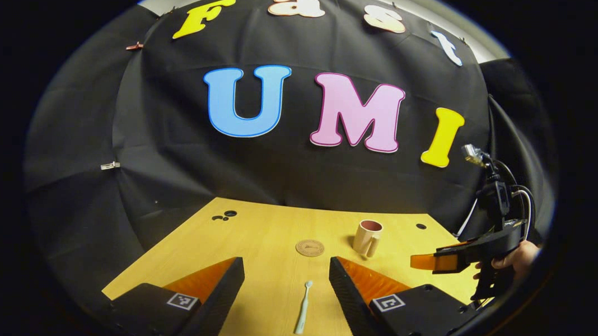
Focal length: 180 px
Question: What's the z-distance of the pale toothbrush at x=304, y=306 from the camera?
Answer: About 26.4 cm

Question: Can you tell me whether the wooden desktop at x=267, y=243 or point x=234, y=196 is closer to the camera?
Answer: The wooden desktop at x=267, y=243

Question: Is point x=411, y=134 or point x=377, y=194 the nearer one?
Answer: Point x=411, y=134

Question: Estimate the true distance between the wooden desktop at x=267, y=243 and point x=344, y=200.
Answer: About 40.1 cm

